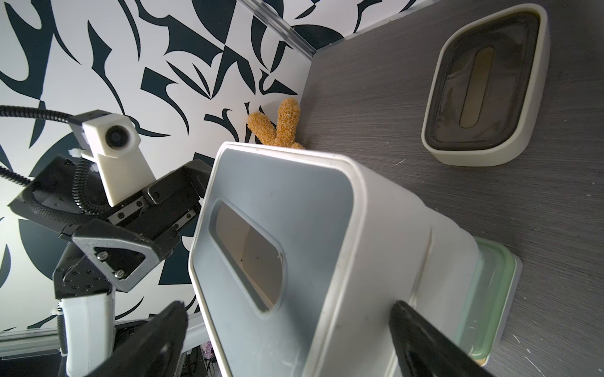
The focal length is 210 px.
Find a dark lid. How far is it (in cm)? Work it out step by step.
Position in the image: (483, 88)
Edge pixels: (464, 149), (496, 20)
Size in pixels = √((496 − 464)² + (149 − 20)²) = 133 px
Physical size ≈ 18.0 cm
Depth = focal length × physical size / size in pixels = 210 × 18.0 / 133 = 28.4 cm
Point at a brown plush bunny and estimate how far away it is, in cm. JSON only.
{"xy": [288, 121], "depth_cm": 66.5}
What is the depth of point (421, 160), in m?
0.413
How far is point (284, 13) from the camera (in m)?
0.669
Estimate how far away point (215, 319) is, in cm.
14.4
